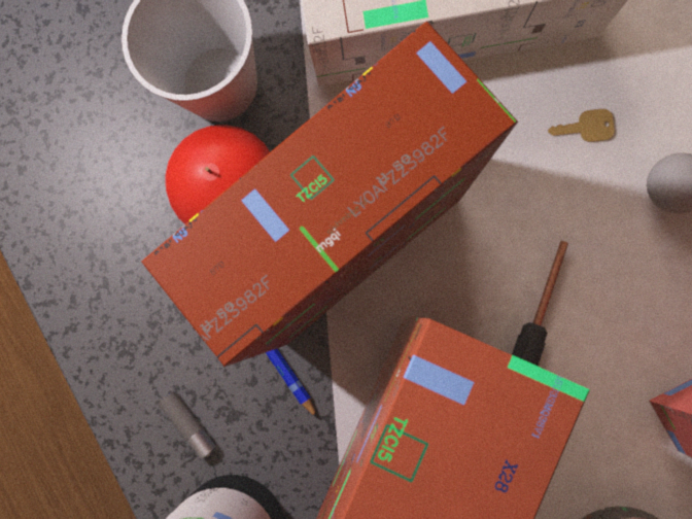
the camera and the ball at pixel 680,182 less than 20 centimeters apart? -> No
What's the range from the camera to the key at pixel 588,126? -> 50.4 centimeters
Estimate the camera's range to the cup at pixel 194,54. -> 51.5 centimeters
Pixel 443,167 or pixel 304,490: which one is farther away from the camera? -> Pixel 304,490
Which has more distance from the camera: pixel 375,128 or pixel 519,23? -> Pixel 519,23
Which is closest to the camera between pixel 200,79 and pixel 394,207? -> Pixel 394,207
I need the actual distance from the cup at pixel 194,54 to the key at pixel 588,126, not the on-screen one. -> 28.5 centimeters
